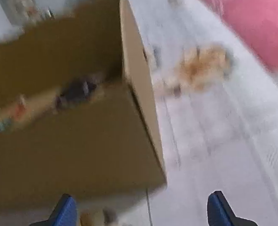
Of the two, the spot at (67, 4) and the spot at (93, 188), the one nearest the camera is the spot at (93, 188).
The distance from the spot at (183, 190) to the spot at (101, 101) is 11.0 cm.
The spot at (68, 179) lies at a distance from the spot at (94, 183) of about 2.2 cm.
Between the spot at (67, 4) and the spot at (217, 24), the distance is 194.9 cm.
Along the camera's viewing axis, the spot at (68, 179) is 18.8 cm out.
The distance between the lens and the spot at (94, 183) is 19.7 cm.
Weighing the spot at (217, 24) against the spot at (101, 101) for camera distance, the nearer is the spot at (101, 101).
